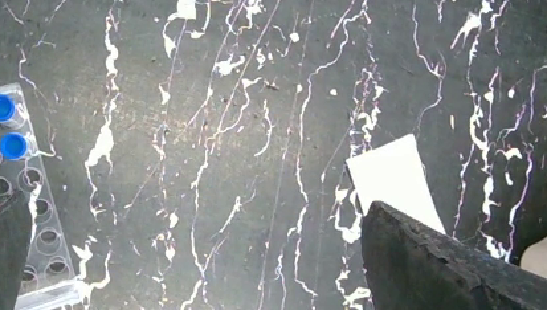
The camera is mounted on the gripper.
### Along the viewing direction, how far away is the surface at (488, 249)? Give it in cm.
47.4

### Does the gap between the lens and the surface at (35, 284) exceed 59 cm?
Nope

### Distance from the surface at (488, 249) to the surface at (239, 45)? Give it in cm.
25.5

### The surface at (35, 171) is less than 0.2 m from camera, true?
Nope

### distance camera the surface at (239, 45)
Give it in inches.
15.5

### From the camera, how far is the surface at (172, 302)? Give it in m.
0.382

